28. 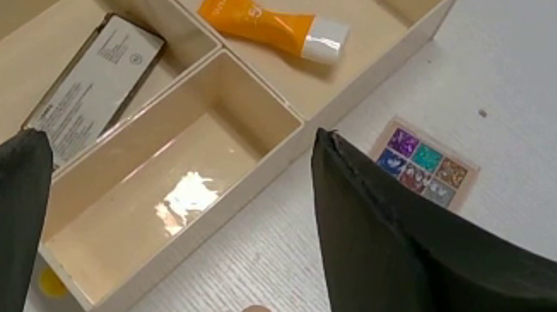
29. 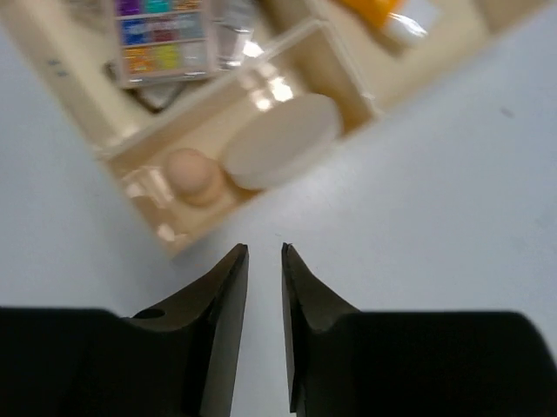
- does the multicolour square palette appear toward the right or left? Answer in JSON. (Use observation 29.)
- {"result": "left"}
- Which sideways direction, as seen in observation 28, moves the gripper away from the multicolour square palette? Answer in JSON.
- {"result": "left"}
